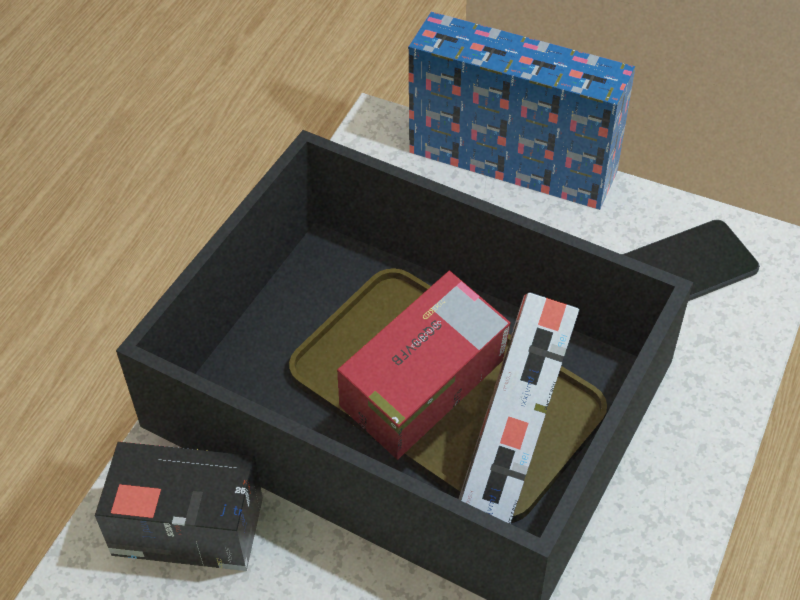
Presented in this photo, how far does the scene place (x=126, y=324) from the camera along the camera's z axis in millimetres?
2139

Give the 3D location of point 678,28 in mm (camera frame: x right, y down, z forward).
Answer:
(353, -345, 1612)

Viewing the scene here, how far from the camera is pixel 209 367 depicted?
1.202 meters

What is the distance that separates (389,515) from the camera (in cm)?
103.3

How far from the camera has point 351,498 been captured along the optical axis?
3.433 ft

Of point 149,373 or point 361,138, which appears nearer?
point 149,373

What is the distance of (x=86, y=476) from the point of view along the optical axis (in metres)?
1.959

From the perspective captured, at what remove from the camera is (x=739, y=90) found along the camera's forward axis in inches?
64.71

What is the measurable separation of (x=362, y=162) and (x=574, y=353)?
0.271 meters

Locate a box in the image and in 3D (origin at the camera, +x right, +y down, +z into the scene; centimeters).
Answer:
[180, 505], at (-17.8, 16.7, 103.2)

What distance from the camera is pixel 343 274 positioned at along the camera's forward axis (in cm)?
127.0

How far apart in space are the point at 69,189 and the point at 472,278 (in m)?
1.295

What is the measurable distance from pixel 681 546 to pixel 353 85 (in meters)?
1.582

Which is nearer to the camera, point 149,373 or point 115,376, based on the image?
point 149,373

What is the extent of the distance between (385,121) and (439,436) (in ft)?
1.367

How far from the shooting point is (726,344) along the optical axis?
3.982 ft

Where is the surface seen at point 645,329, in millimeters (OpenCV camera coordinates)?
(226, 27, 1168)

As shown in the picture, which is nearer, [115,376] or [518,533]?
[518,533]
